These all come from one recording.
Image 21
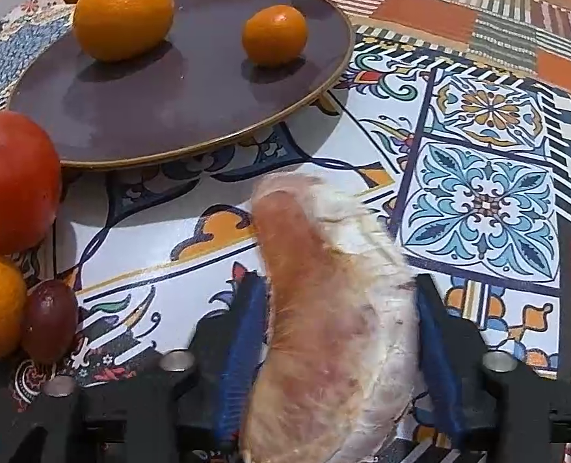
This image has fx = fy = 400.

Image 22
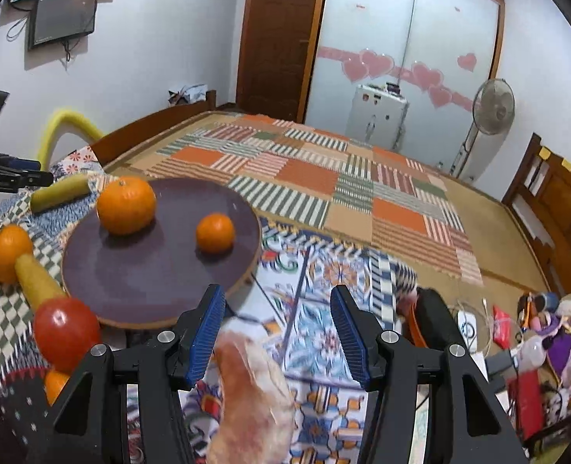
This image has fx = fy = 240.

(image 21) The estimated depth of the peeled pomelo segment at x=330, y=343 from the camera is 4 in.
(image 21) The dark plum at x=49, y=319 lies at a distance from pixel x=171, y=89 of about 5 in.
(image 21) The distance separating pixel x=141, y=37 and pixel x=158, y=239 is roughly 5 in.
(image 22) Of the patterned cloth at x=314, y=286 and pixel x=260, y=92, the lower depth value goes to the patterned cloth at x=314, y=286.
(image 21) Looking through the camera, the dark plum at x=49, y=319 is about 4 in away.
